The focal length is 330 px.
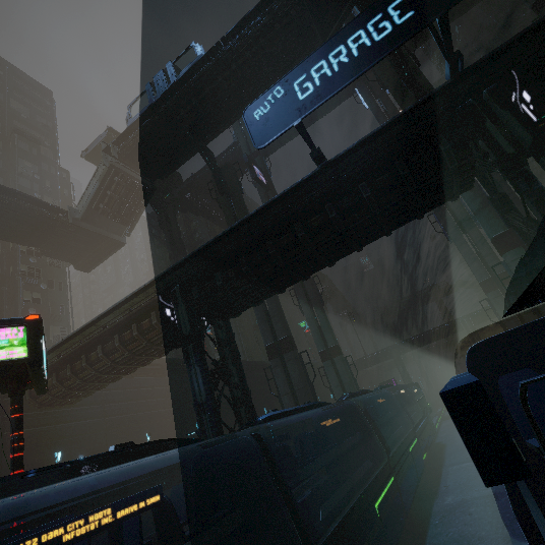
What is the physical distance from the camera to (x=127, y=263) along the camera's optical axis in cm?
8027

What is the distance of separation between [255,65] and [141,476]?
99.8 ft

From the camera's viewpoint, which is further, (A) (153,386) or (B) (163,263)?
(B) (163,263)

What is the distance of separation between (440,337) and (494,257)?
35439mm

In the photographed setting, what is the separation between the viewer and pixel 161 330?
15.1 metres

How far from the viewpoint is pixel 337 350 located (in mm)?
31234

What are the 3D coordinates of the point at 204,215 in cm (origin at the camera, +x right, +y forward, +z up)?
(-1171, 5726, 982)

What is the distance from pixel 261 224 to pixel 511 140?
907 cm

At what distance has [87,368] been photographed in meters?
16.8

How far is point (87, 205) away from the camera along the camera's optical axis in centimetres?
2946

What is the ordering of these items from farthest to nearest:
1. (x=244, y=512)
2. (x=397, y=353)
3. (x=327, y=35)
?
1. (x=397, y=353)
2. (x=327, y=35)
3. (x=244, y=512)

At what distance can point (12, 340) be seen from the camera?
830cm

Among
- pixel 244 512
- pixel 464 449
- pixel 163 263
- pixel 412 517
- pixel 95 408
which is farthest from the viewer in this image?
pixel 163 263

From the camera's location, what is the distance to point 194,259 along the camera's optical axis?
14058mm

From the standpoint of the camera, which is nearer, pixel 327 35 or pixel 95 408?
pixel 95 408

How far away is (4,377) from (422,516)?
1789 cm

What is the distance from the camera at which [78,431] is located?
20533 millimetres

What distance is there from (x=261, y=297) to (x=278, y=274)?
6.63 feet

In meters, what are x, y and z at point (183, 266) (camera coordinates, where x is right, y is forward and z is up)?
(-3.87, 14.27, 0.21)

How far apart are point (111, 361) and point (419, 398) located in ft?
81.9

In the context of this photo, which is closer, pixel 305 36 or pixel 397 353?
pixel 305 36

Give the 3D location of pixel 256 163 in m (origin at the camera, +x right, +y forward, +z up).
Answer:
(-2.00, 42.57, 13.88)

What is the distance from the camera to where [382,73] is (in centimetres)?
2392
